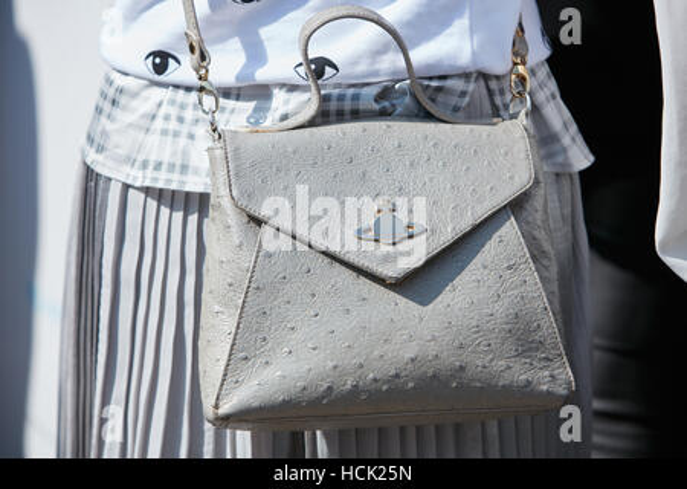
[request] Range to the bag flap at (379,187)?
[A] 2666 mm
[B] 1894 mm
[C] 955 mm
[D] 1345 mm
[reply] [C]
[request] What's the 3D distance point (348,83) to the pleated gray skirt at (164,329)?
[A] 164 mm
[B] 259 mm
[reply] [B]
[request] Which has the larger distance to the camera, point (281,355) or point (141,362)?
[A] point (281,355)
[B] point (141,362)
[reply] [B]
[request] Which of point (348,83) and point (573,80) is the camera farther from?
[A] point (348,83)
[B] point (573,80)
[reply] [B]
